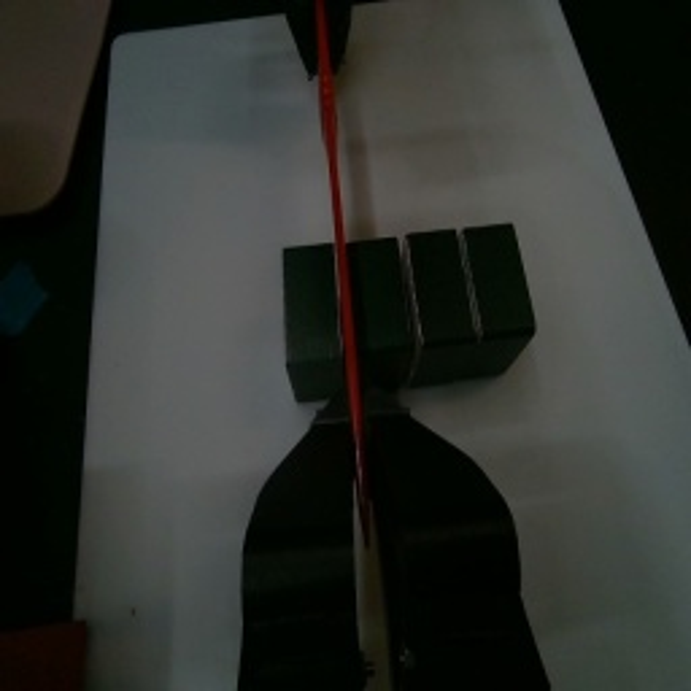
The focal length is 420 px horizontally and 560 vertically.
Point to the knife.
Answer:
(338, 219)

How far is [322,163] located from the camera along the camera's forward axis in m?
0.23

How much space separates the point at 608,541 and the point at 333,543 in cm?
14.5

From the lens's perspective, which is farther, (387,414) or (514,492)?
(514,492)

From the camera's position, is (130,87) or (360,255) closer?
(360,255)

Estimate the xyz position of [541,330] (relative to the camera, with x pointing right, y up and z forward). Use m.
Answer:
(0.091, 0.006, 0.195)

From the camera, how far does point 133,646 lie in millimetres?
157

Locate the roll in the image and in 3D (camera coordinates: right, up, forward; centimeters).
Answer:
(433,306), at (3.2, 1.2, 15.6)

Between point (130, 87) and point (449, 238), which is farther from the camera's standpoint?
point (130, 87)

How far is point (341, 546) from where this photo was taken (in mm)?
72

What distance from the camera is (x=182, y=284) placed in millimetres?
207

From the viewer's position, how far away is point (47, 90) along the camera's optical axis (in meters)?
0.25

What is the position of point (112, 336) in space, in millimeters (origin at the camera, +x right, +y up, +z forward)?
(-113, 4, 198)

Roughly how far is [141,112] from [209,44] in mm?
54

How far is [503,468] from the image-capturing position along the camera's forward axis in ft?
0.57

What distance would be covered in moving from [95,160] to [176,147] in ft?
0.15

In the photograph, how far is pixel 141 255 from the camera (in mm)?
213

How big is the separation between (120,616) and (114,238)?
138 mm

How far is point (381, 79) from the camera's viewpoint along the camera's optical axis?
0.25 metres
